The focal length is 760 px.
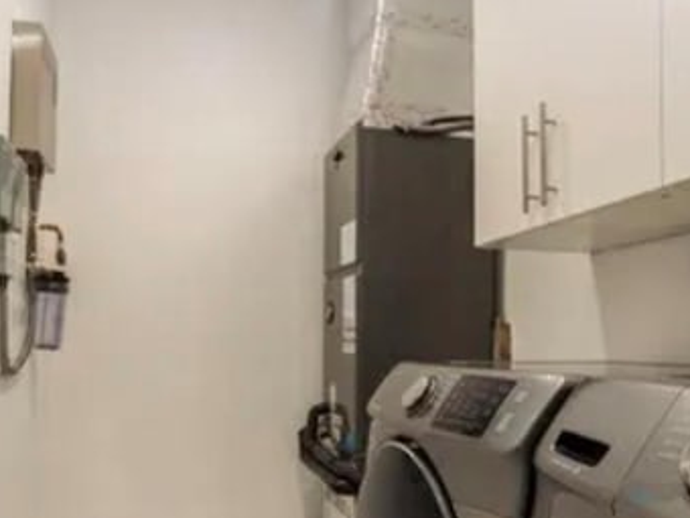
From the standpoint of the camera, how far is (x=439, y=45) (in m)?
2.90

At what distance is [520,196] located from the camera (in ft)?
5.09

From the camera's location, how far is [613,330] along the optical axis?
71.4 inches

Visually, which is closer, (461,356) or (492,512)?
(492,512)

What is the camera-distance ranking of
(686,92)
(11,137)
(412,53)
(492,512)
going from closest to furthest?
1. (492,512)
2. (686,92)
3. (11,137)
4. (412,53)

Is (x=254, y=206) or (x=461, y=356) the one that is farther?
(x=254, y=206)

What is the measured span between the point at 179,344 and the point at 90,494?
73 centimetres

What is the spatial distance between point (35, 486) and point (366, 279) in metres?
1.57

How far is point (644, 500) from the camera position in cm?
64

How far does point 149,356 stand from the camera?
3176mm

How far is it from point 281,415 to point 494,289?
1.13 metres

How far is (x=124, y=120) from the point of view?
3.24m

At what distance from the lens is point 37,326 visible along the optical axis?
259cm

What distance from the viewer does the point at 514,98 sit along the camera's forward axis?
1594 millimetres

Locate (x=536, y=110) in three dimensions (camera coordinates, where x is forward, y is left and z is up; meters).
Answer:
(1.51, -0.37, 0.28)

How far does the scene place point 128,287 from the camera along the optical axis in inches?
125

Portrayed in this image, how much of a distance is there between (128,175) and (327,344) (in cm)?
111

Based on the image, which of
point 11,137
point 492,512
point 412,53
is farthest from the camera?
point 412,53

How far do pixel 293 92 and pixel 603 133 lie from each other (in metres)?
2.31

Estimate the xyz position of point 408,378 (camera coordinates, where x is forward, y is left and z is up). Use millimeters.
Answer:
(1241, -104, -199)

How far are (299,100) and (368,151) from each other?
32.3 inches

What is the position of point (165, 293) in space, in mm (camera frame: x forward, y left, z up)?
(3219, 776, -151)

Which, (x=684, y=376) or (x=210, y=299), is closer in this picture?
(x=684, y=376)
